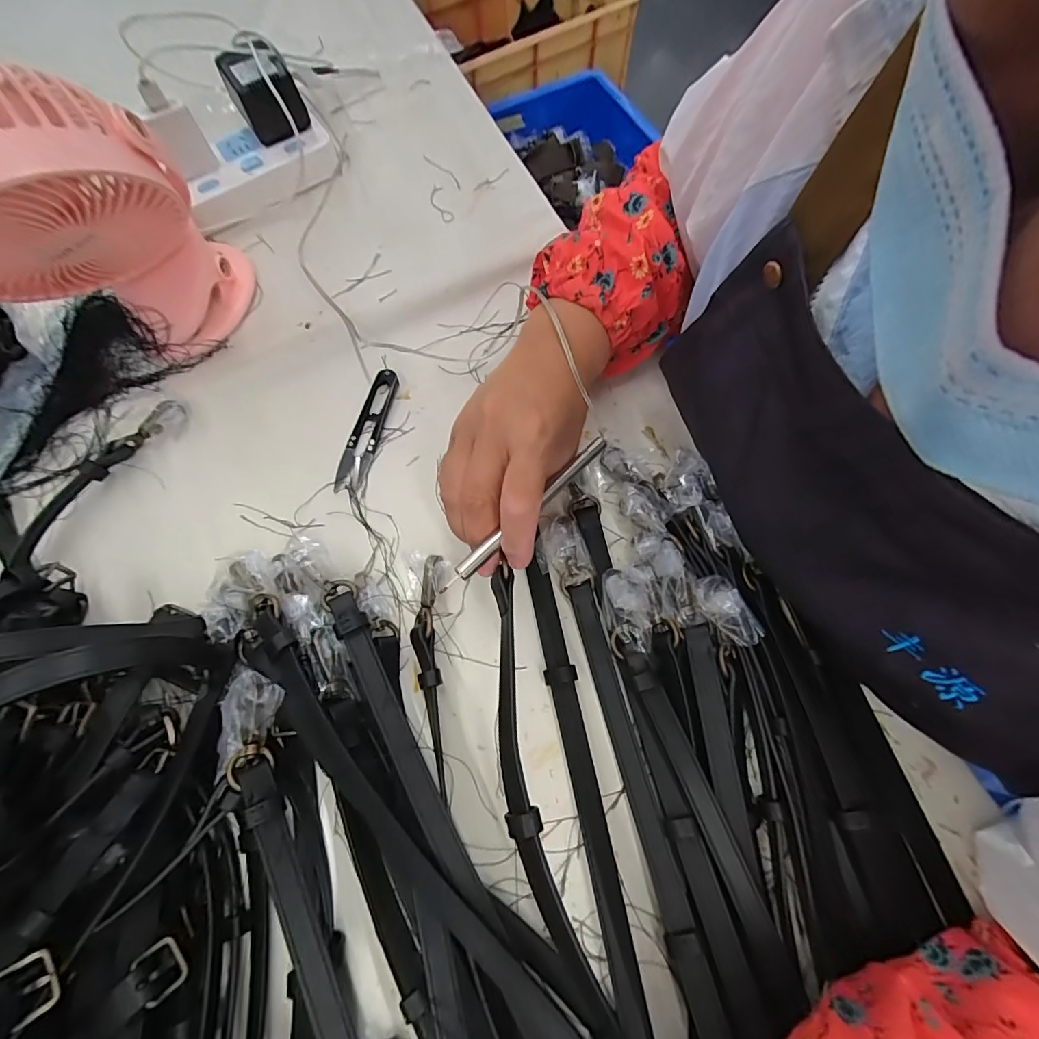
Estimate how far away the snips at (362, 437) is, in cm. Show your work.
Edges: (391, 369), (345, 488)
Actual size across the view ≈ 9.7 cm
Apparent size = √((391 − 345)² + (488 − 369)²) = 128 px
Focal length ≈ 480 px
Distance from the camera = focal length × actual size / apparent size = 480 × 9.7 / 128 = 36.4 cm
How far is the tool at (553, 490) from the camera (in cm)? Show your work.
Edges: (458, 578), (604, 441)
Actual size across the view ≈ 11.7 cm
Apparent size = √((604 − 458)² + (578 − 441)²) = 200 px
Distance from the camera = focal length × actual size / apparent size = 480 × 11.7 / 200 = 28.1 cm
